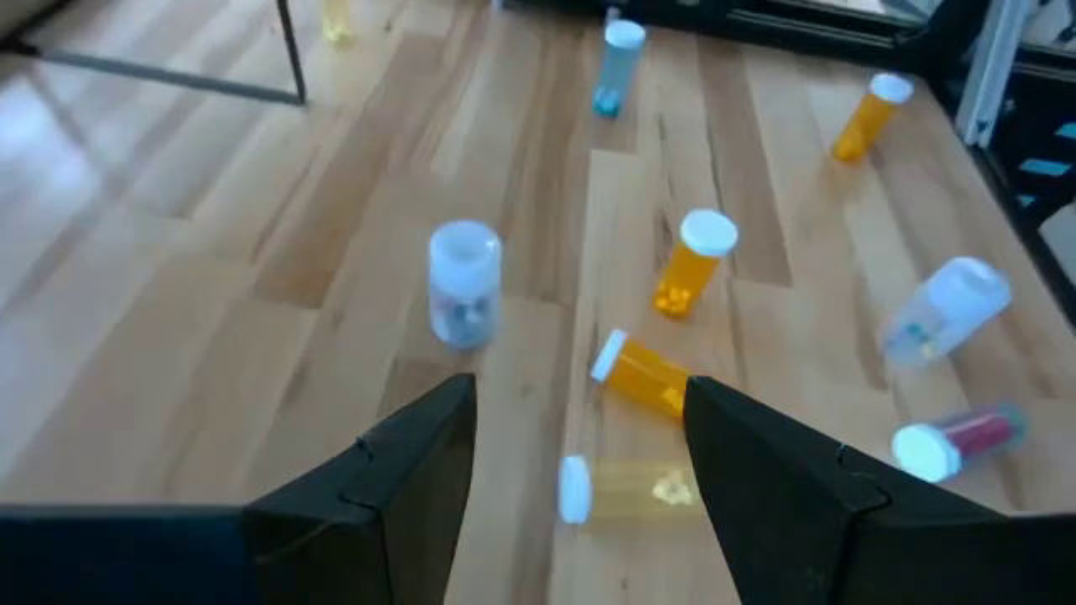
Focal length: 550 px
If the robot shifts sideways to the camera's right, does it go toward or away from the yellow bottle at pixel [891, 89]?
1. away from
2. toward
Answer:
2
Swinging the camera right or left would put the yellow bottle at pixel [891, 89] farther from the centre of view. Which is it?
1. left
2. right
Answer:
1
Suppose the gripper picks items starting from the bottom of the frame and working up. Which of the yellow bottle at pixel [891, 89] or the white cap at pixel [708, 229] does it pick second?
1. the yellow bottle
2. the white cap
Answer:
1
